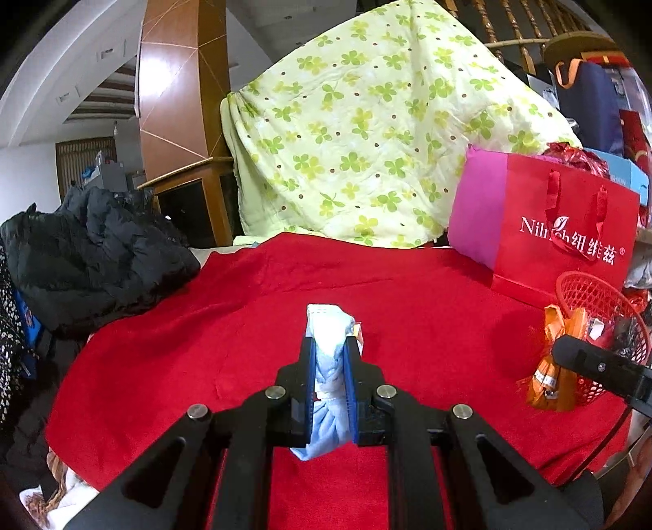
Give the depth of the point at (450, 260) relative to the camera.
71.6 cm
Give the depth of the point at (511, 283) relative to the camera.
46.4 cm
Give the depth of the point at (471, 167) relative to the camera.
64.7 cm
